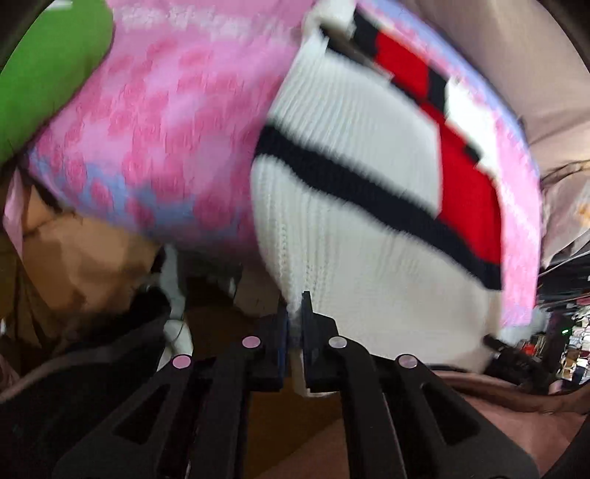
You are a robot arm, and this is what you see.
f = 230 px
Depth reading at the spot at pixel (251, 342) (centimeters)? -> 7.5 centimeters
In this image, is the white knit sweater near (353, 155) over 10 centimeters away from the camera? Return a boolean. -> true
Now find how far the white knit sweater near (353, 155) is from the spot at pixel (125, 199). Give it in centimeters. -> 20.5 centimeters
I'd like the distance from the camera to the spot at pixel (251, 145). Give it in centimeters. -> 18.1 centimeters
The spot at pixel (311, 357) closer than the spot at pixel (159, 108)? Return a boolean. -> true
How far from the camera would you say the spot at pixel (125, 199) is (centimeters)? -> 15.6 centimeters
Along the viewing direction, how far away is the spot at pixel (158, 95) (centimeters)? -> 15.6 centimeters
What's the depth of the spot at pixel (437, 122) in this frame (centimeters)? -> 24.7 centimeters
